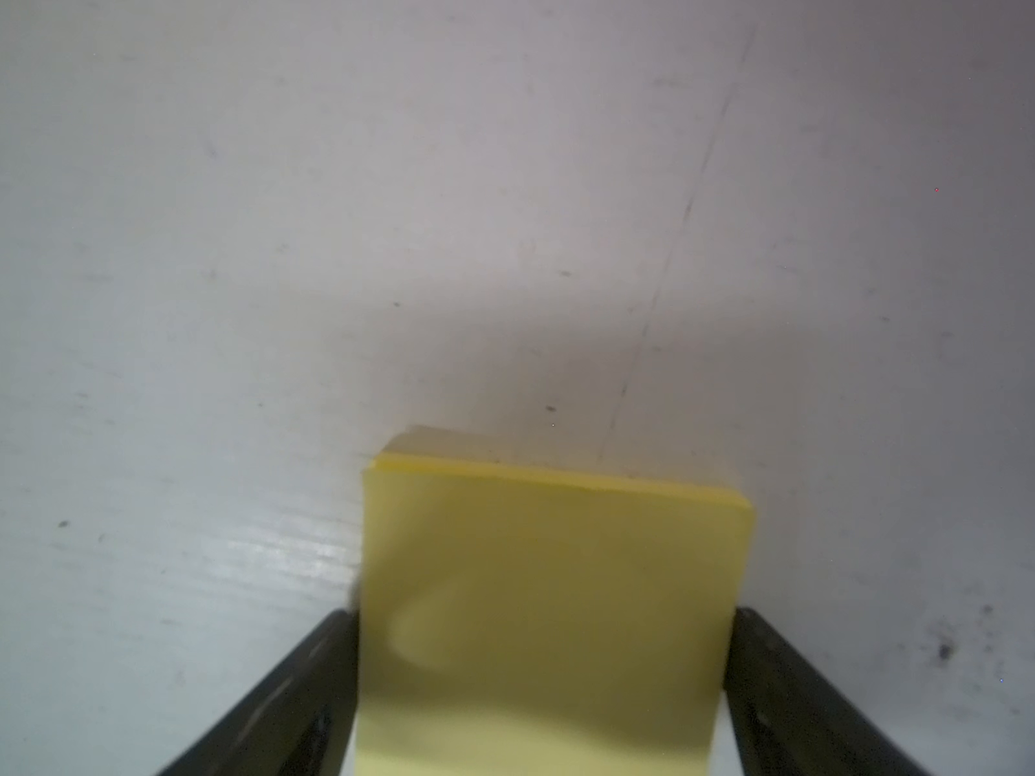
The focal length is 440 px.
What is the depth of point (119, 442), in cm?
8.0
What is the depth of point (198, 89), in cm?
7.1
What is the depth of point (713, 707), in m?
0.080
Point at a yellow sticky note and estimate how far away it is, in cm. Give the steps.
Location: (547, 588)
Endpoints: (360, 613), (730, 626)
Span in pixels = √((730 - 360)² + (626 - 613)²) = 370 px
True span ≈ 6.6 cm
Distance = focal length × true span / span in pixels = 440 × 6.6 / 370 = 7.8 cm
